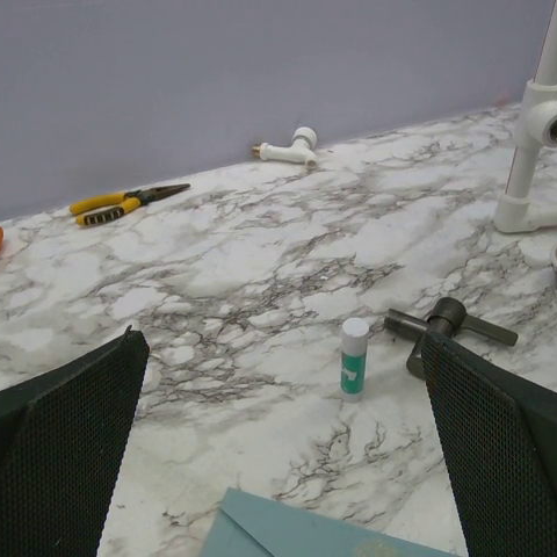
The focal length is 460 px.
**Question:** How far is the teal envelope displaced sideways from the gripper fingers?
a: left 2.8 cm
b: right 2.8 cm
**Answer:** a: left 2.8 cm

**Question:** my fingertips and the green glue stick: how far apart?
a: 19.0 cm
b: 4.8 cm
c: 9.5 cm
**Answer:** a: 19.0 cm

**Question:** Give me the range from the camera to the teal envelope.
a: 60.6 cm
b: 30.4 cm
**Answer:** b: 30.4 cm

